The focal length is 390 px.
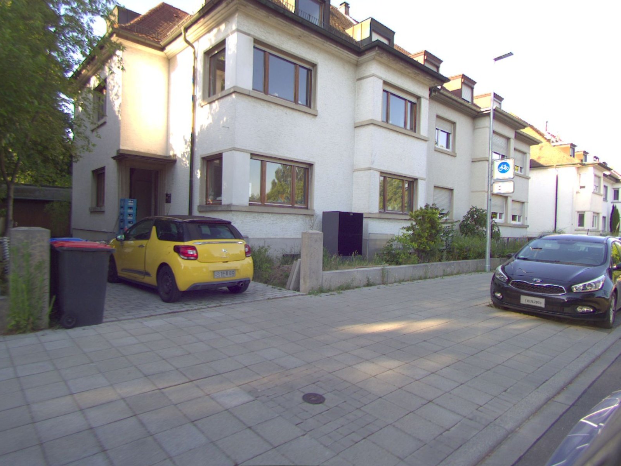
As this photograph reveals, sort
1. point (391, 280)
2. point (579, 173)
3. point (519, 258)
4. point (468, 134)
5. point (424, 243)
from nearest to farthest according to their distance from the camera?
point (519, 258)
point (391, 280)
point (424, 243)
point (468, 134)
point (579, 173)

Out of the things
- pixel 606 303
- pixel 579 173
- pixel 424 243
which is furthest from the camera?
pixel 579 173

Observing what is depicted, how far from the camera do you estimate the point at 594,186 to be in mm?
33083

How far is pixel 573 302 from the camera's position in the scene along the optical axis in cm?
626

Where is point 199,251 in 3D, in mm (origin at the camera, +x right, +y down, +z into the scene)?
(-1799, 285, 6137)

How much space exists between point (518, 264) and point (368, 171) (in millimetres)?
6522

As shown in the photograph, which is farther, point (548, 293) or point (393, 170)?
point (393, 170)

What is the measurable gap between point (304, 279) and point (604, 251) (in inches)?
227

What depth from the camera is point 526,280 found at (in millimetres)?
6779

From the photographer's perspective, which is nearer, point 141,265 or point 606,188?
point 141,265

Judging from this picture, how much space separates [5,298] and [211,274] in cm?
284

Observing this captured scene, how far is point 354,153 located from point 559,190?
28085mm

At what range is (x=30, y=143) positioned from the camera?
7.68m

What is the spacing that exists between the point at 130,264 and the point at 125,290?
500 millimetres

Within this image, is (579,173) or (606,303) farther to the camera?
(579,173)

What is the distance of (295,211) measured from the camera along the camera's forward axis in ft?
38.0

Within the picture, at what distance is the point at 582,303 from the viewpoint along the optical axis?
20.9ft

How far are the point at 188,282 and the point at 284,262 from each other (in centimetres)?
390

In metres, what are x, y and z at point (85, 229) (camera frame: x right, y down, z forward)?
(-9.08, -0.13, 14.95)

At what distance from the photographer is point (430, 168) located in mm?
16847

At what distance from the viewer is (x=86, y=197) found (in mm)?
14792

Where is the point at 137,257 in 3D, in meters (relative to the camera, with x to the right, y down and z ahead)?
(-3.27, 0.44, 7.08)

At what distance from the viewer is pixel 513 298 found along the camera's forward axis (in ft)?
23.0
